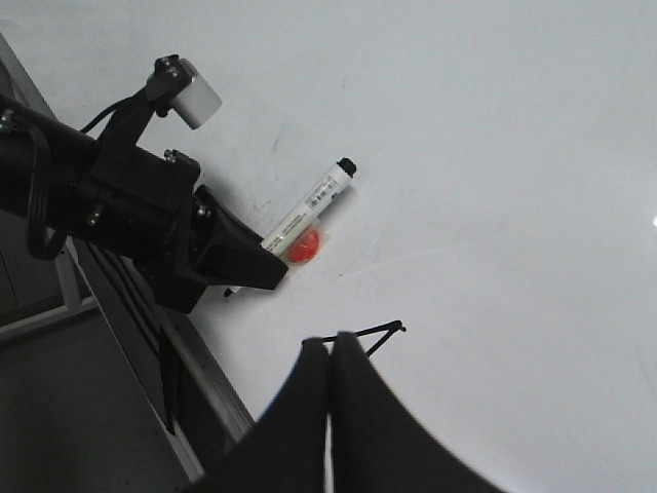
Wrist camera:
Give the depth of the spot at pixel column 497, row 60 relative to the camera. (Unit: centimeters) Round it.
About 33 cm from the camera.
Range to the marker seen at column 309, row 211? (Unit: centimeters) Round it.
About 34 cm.
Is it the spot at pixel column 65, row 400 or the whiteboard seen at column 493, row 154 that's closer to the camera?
The whiteboard seen at column 493, row 154.
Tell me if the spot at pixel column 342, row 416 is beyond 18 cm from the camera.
Nope
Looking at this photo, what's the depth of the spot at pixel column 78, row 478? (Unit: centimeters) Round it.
About 103 cm.
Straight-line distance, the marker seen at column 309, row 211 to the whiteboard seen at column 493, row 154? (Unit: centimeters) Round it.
Around 12 cm, point to point.
